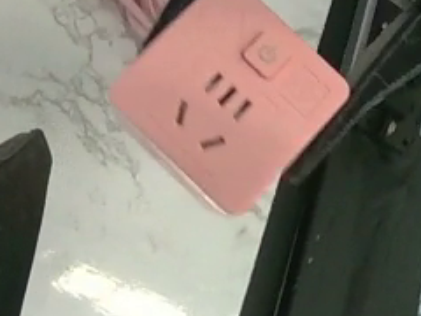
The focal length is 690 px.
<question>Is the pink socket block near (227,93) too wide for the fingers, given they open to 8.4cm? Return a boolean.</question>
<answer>False</answer>
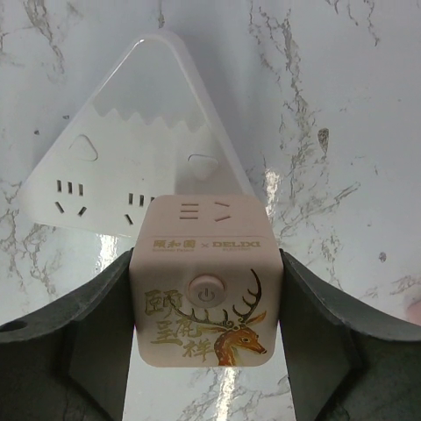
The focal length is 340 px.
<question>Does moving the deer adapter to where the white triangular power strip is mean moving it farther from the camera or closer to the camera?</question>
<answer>Farther.</answer>
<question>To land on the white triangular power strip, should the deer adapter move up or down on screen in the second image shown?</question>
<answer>Up.</answer>
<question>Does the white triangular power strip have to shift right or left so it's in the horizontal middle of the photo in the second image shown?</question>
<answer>Right.</answer>
